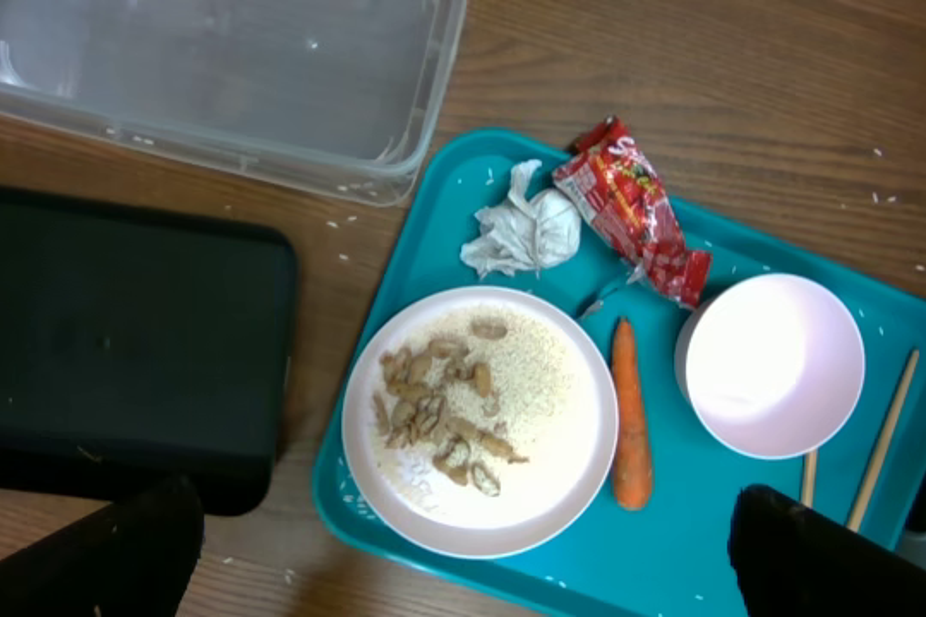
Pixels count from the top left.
gripper move toward the teal tray @ column 691, row 549: 6.5 inches to the right, 10.5 inches down, 8.6 inches forward
